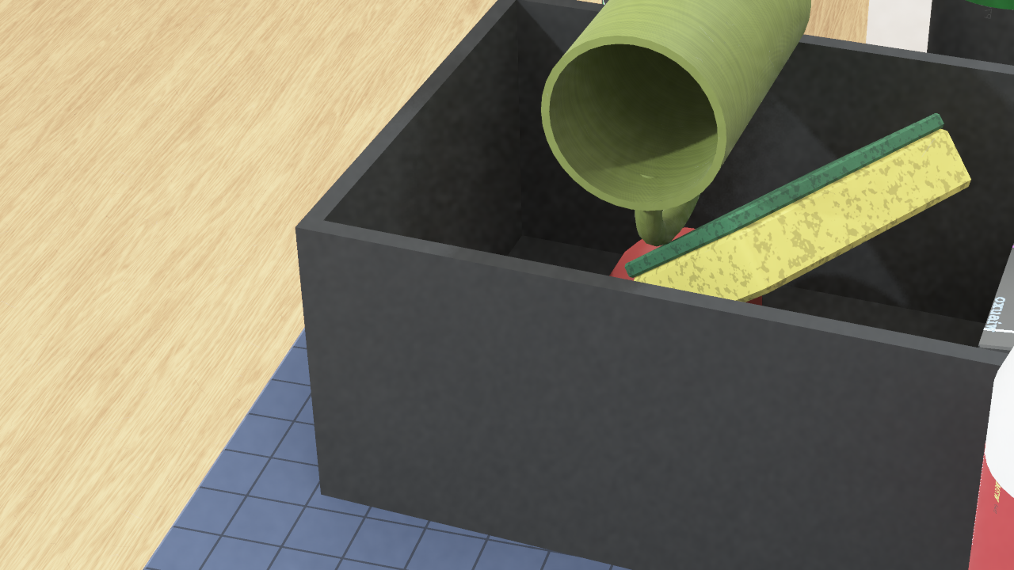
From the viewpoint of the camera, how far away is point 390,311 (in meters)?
0.71

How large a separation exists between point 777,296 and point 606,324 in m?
0.21

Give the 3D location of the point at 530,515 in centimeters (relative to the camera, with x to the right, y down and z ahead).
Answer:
(0.8, 8.4, 74.2)

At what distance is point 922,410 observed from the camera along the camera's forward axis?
0.65 metres

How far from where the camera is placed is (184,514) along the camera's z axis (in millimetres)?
769

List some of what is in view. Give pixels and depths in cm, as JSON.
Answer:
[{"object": "sponge", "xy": [811, 217], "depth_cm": 72.2}]

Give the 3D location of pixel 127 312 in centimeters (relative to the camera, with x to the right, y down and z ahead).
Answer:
(-44.4, 3.2, 239.4)

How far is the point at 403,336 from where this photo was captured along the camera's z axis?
71.8cm

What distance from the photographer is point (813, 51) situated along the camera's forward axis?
817 mm

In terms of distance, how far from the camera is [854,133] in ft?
2.72

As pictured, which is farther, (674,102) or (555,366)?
(674,102)

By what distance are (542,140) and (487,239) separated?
51mm

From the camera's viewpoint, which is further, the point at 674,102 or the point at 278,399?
the point at 278,399

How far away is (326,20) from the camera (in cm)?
301.8

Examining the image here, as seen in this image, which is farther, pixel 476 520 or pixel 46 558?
pixel 46 558

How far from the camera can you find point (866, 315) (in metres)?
0.86

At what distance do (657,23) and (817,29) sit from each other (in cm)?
232.1

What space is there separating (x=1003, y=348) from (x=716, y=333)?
118mm
